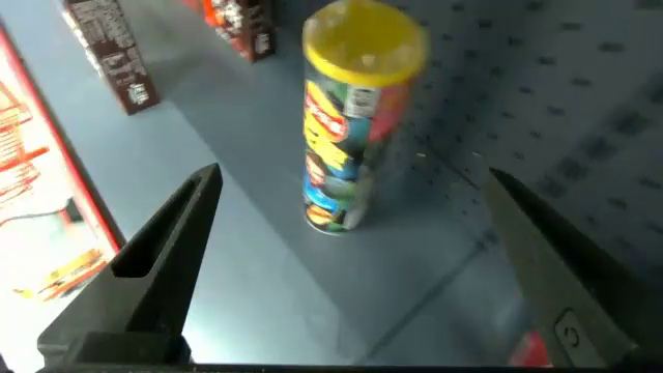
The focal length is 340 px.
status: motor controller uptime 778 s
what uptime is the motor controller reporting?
it's reporting an uptime of 778 s.

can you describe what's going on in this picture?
a gripper with two dark jaws is open around a tall canister with a yellow lid, which stands on a grey metal shelf. there's a perforated panel behind it and a couple of small boxes near the top. a bright area with red wire baskets or carts shows at the left.

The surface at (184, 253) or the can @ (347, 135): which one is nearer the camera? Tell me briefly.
The surface at (184, 253), by the look of it.

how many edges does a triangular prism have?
a triangular prism has nine edges.

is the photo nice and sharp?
no, it's pretty blurry, and the left side is overexposed.

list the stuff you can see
canister, small boxes, metal shelf, perforated panel, gripper jaws, red wire baskets or carts

